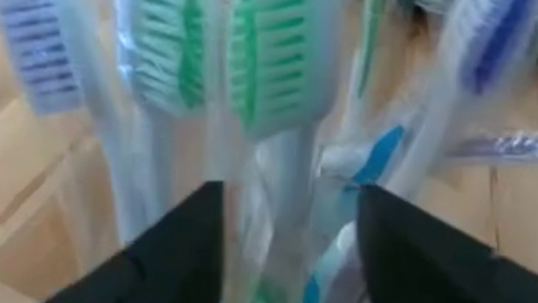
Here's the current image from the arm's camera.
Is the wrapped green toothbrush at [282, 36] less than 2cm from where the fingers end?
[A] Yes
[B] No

B

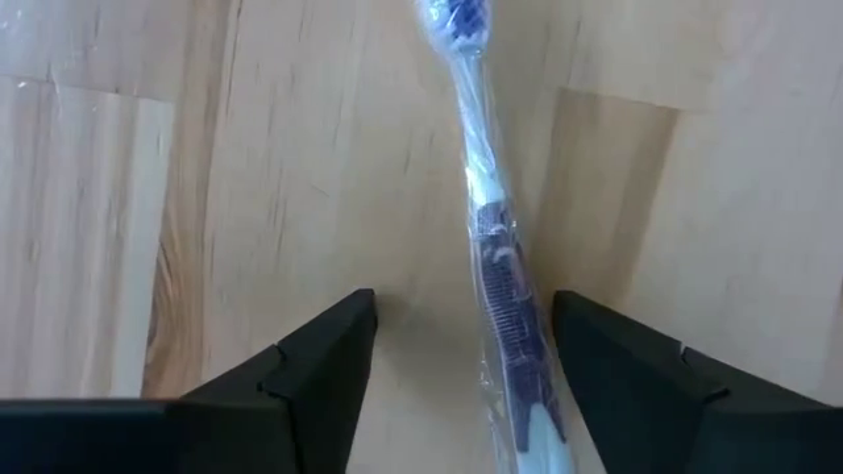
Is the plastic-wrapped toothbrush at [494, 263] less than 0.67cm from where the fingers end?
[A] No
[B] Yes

A

